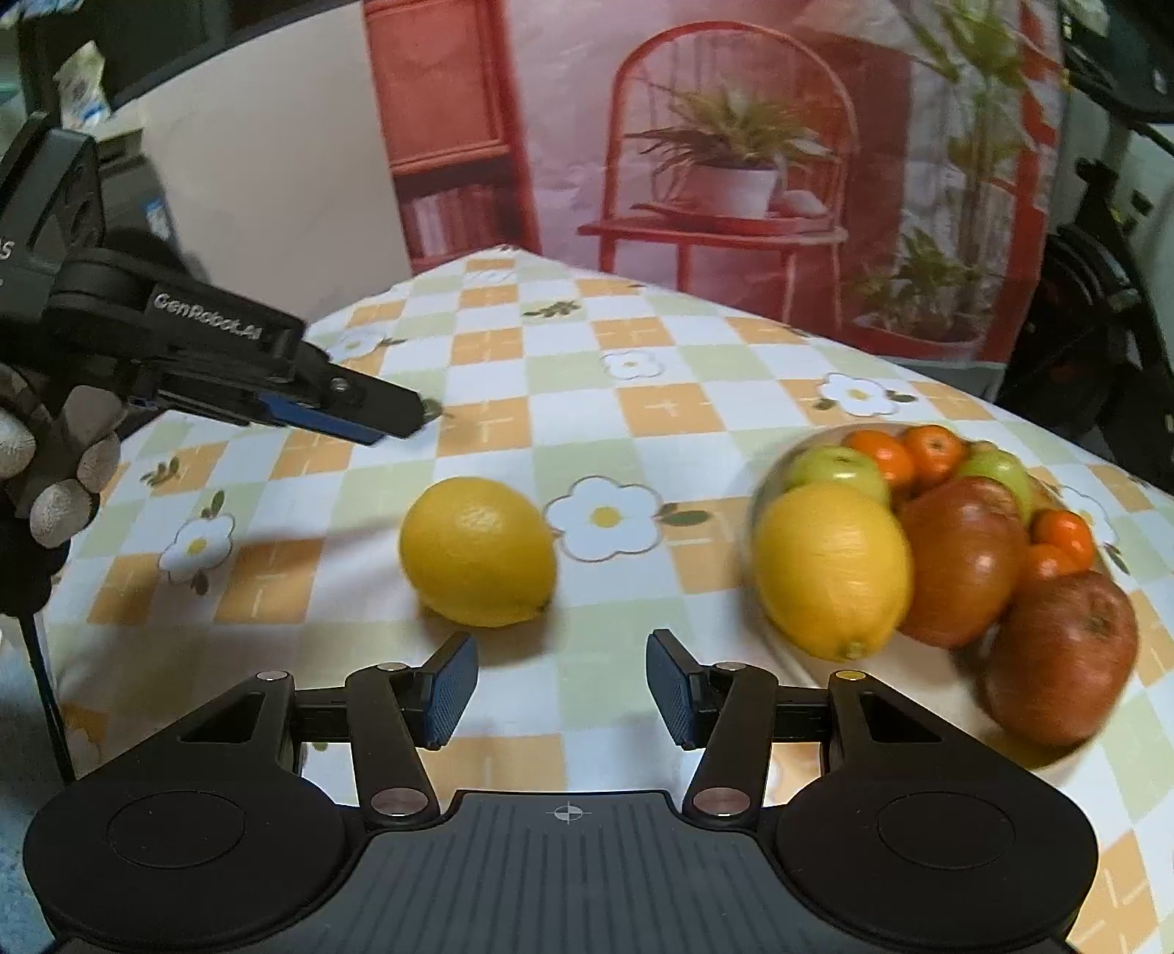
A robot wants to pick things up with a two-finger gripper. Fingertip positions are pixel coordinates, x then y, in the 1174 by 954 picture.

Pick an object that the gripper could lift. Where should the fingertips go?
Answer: [[437, 662], [537, 503]]

